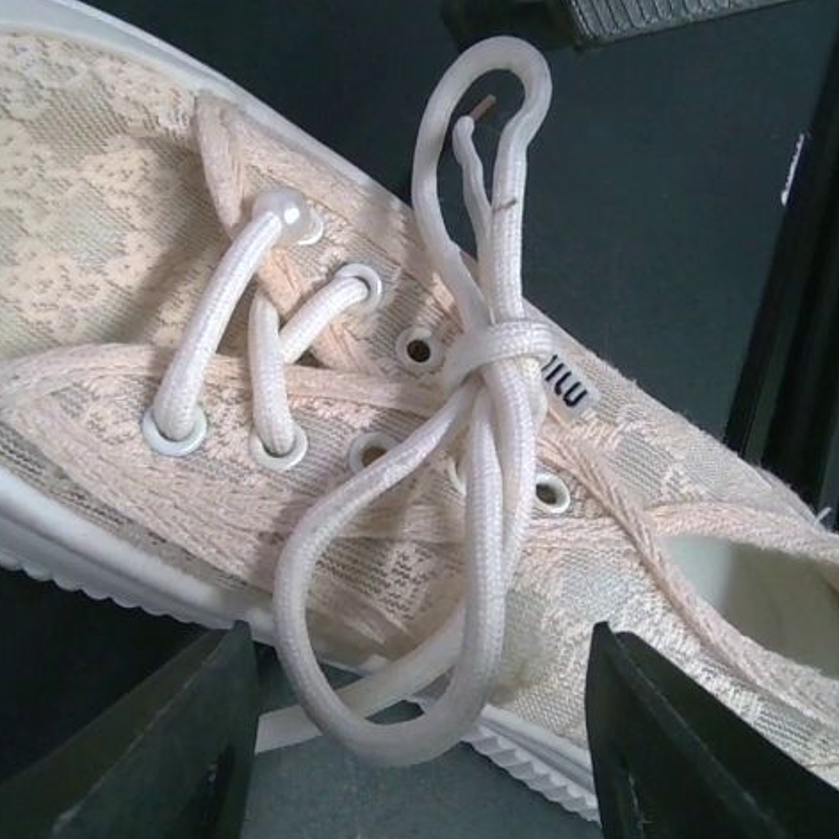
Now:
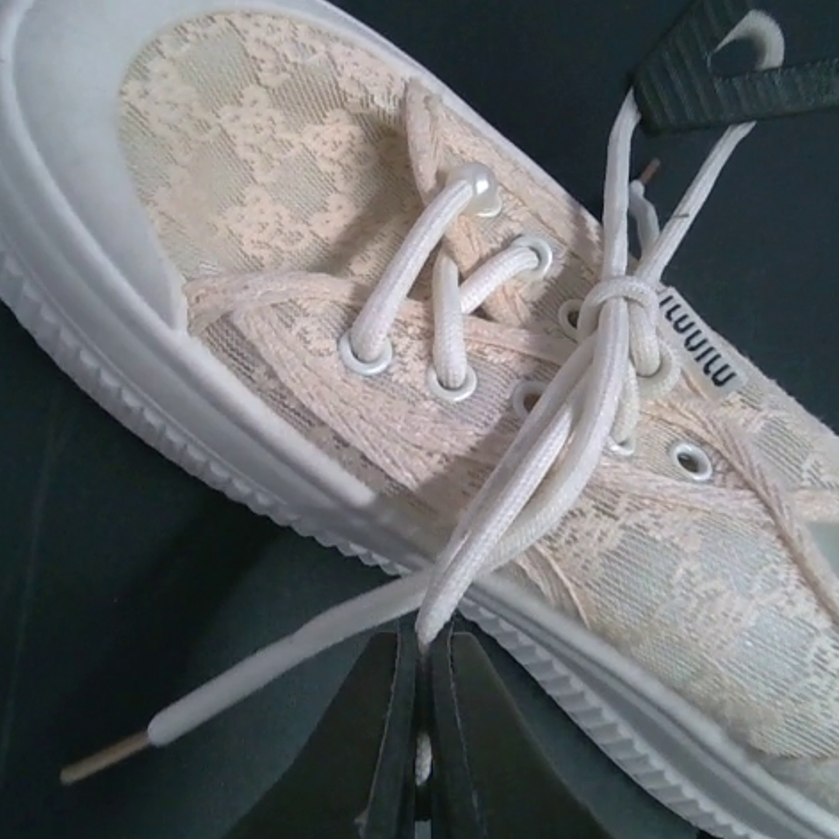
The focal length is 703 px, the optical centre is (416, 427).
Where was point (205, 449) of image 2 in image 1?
[11, 554]
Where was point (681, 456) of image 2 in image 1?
[538, 487]
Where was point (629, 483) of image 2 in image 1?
[483, 533]
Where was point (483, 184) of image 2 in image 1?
[293, 213]
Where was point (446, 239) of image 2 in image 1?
[259, 280]
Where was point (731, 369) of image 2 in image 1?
[582, 387]
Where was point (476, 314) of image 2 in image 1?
[302, 362]
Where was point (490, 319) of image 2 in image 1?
[319, 366]
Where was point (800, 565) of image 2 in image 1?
[664, 591]
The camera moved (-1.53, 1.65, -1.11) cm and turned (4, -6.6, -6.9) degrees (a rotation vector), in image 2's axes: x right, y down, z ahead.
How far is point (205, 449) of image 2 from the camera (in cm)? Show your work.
Match in image 1: (11, 554)
Lens distortion: small
Corrected for the turn = (11, 554) rotated by (-4, 6.6, 6.9) degrees = (94, 553)
Disparity in x = 94 − 205 = -111 px
Pixels from centre = 94 − 416 = -322 px
Depth = (focal length × move right − pixels from centre × move ahead) ÷ disparity = (703 × (-1.53) − (-322) × (-1.11)) ÷ (-111) = (-1075.59 − 357.42) ÷ (-111) = -1433.01 ÷ (-111) = 12.9 cm
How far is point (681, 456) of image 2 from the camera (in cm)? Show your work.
Match in image 1: (538, 487)
Lens distortion: small
Corrected for the turn = (538, 487) rotated by (-4, 6.6, 6.9) degrees = (613, 559)
Disparity in y = 559 − 456 = 103 px
Pixels from centre = 559 − 427 = 132 px
Depth = (focal length × move down − pixels from centre × move ahead) ÷ disparity = (703 × 1.65 − 132 × (-1.11)) ÷ 103 = (1159.95 − (-146.52)) ÷ 103 = 1306.47 ÷ 103 = 12.7 cm
